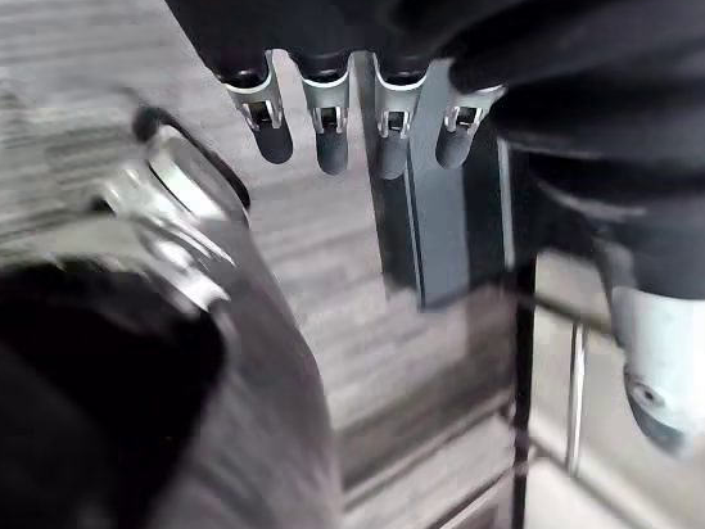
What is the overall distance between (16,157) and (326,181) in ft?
1.319

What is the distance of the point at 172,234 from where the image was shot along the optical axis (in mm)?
260

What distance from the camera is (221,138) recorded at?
58.5cm

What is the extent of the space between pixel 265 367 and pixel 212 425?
44mm

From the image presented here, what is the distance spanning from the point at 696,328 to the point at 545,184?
0.059 m

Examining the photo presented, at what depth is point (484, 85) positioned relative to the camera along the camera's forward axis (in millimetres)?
72

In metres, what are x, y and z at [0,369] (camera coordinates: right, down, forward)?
(-0.097, 0.029, 0.113)

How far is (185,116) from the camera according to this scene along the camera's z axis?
0.559 m

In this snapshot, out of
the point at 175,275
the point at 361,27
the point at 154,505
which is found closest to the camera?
the point at 361,27

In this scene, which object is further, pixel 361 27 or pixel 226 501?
pixel 226 501

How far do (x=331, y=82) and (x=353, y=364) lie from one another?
0.701 meters

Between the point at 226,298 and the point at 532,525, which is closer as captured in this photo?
the point at 226,298

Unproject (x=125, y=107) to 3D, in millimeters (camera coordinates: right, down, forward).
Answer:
(-296, -206, 531)

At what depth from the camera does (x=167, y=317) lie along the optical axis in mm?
197

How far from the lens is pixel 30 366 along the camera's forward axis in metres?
0.138

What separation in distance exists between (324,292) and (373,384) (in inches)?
9.64

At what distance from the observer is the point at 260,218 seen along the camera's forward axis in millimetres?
635

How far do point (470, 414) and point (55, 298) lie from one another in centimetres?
96.9

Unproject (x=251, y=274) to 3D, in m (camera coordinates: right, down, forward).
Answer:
(-0.067, 0.006, 0.264)

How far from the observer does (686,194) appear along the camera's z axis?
0.061 metres

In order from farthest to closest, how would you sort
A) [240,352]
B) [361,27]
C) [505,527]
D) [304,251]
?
[505,527], [304,251], [240,352], [361,27]

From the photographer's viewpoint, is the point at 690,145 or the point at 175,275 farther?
the point at 175,275

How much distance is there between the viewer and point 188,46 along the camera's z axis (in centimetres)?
54.1
